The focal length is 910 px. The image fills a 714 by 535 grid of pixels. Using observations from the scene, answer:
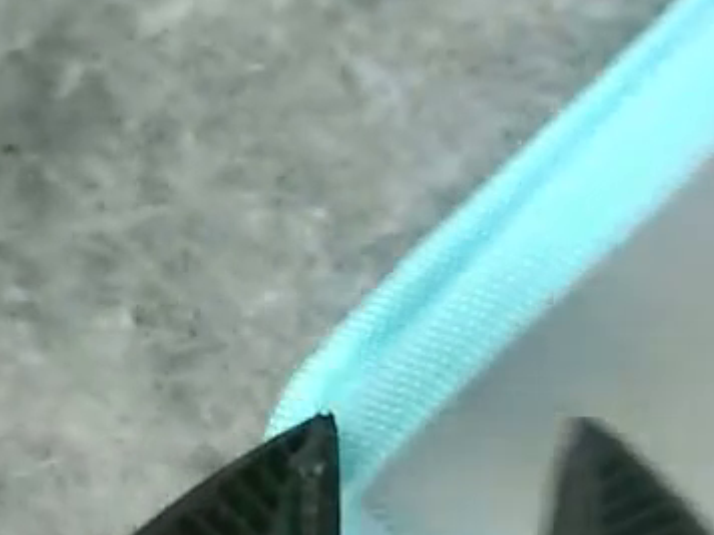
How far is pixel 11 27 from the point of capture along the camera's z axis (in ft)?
0.469

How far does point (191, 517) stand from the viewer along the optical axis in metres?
0.107

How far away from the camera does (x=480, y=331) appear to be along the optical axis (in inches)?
5.54

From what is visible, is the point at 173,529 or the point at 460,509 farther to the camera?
the point at 460,509

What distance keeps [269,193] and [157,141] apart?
0.020 metres

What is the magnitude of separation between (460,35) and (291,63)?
0.027 meters

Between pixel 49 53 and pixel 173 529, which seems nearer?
pixel 173 529

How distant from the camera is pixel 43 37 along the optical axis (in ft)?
0.470

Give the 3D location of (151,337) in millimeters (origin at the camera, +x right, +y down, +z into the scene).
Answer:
(-36, 12, 159)

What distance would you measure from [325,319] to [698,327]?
6.4 cm

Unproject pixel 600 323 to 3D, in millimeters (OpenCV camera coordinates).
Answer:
(42, 10, 156)

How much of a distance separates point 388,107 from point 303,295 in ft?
0.114

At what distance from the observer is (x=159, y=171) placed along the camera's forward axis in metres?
0.150

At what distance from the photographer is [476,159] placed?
0.486ft

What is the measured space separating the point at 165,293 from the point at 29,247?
0.077 feet

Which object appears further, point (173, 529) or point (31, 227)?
point (31, 227)

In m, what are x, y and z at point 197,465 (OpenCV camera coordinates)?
(-0.029, 0.036, 0.167)

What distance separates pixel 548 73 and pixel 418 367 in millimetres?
51

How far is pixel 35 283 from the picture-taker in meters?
0.157

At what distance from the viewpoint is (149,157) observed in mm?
149

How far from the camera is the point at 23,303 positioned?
15.8 centimetres
